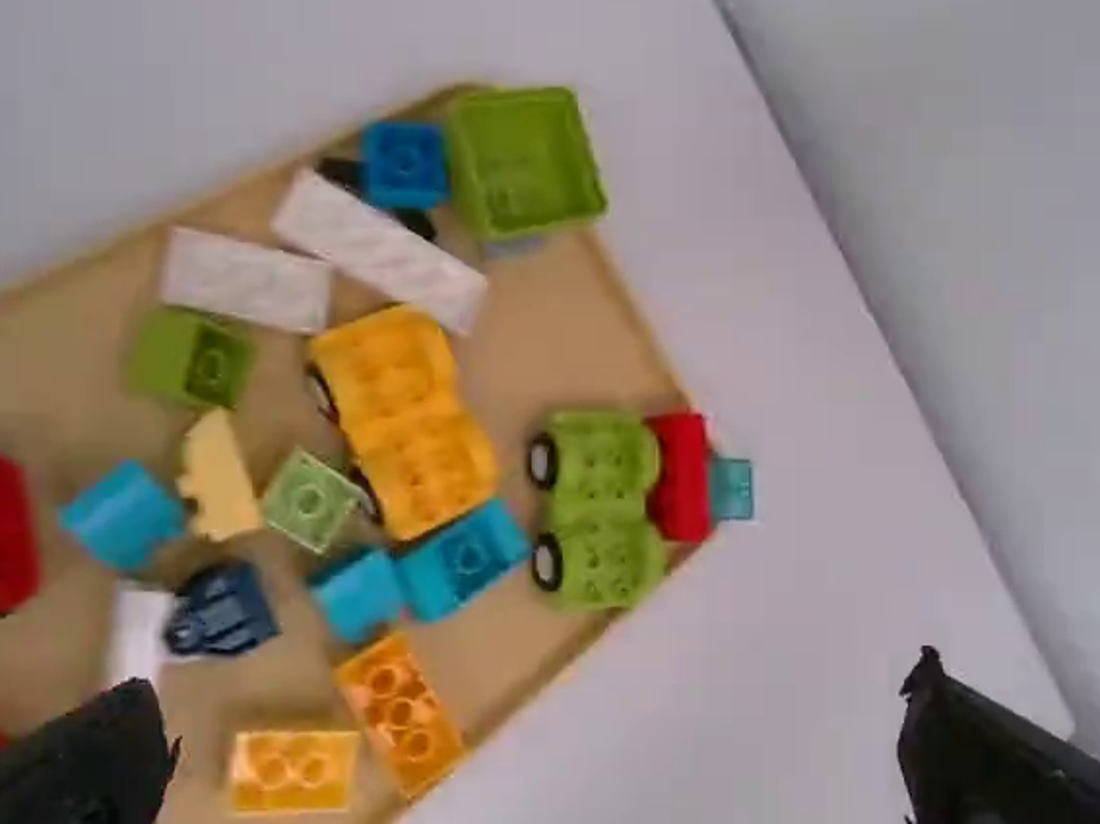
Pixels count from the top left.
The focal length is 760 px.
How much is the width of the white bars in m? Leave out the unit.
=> 0.033
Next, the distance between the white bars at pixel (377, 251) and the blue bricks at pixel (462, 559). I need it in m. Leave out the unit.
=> 0.144
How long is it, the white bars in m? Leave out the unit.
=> 0.098
